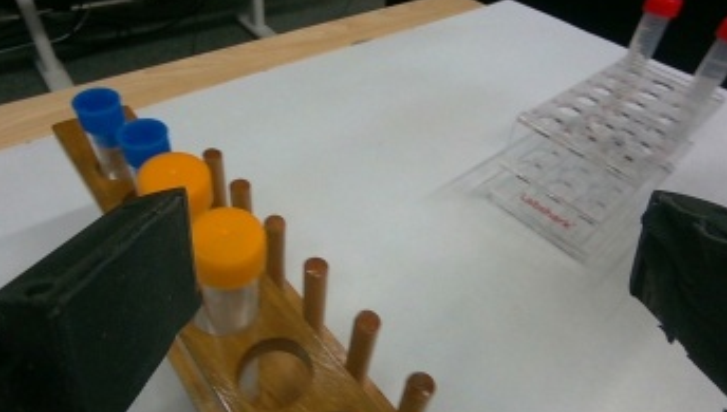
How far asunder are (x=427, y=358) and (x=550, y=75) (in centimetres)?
36.8

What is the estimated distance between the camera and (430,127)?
393 millimetres

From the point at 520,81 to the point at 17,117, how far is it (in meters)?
0.465

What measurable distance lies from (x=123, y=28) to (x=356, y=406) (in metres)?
2.033

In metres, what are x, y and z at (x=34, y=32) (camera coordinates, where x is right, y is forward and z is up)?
(-0.995, 1.376, 0.526)

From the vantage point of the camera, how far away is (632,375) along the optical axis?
24.3cm

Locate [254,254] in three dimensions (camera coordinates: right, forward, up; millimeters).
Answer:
(-29, 124, -13)

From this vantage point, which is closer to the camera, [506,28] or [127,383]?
[127,383]

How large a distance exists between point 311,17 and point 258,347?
6.709 feet

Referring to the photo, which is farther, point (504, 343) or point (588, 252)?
point (588, 252)

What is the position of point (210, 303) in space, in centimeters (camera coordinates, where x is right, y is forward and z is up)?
(-4.3, 13.2, -2.7)

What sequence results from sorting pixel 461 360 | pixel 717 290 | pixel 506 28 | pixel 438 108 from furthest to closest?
pixel 506 28, pixel 438 108, pixel 461 360, pixel 717 290

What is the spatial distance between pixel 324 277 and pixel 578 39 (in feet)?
1.718

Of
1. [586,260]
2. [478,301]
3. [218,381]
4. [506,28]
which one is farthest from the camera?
[506,28]

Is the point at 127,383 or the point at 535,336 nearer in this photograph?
the point at 127,383

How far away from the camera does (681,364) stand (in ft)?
0.819

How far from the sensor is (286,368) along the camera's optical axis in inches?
5.89

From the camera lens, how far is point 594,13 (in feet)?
3.221

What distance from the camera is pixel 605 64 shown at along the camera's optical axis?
20.29 inches

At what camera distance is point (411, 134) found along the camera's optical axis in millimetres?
384

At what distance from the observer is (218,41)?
5.770 feet

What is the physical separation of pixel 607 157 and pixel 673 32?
2.639 feet

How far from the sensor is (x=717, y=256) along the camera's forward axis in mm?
65
